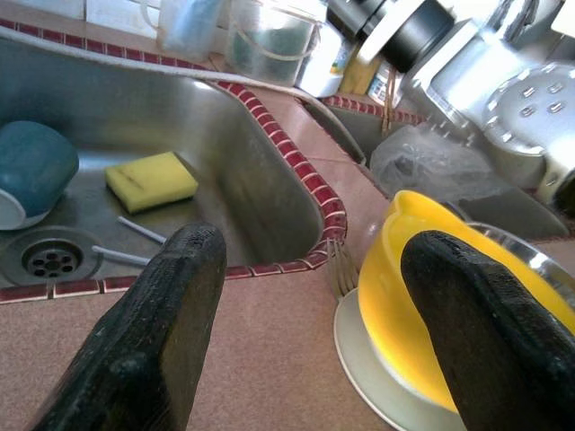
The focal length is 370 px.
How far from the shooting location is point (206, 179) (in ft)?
1.592

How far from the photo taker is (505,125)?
0.191m

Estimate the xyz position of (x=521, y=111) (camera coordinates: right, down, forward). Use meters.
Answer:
(0.121, -0.053, 0.187)

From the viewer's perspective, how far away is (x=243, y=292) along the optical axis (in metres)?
0.191

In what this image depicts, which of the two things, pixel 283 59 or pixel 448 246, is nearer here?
pixel 448 246

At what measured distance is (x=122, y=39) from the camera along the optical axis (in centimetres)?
42.3

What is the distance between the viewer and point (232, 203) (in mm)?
447

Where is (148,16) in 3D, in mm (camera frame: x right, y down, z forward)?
(-176, -246, 446)

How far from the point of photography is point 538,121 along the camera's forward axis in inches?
7.11

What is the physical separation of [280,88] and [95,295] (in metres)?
0.381

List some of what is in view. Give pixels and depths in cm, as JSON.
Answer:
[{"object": "white plate", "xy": [358, 360], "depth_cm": 18.4}]

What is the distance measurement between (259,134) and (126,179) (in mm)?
169

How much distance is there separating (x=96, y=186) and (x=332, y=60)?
1.145ft

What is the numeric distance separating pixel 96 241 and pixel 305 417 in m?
0.317

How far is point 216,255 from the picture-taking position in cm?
9.2

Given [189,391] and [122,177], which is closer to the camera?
[189,391]

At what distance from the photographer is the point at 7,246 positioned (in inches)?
13.33

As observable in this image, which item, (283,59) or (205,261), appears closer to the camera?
(205,261)
